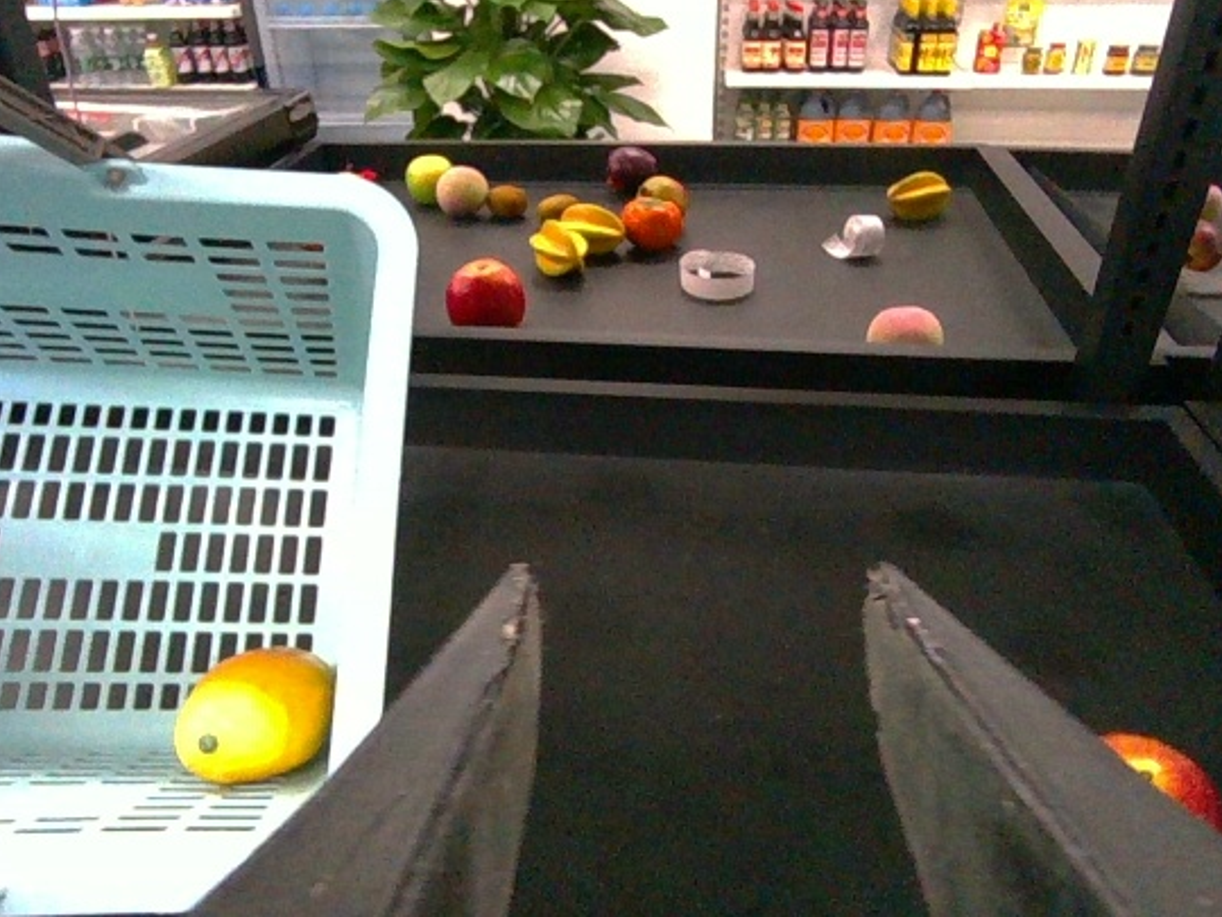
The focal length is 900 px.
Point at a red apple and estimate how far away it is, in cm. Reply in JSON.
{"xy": [485, 293], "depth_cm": 104.1}
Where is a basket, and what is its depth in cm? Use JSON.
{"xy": [112, 284], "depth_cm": 44.9}
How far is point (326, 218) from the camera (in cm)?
40.6
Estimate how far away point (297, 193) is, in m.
0.40
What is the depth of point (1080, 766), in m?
0.07
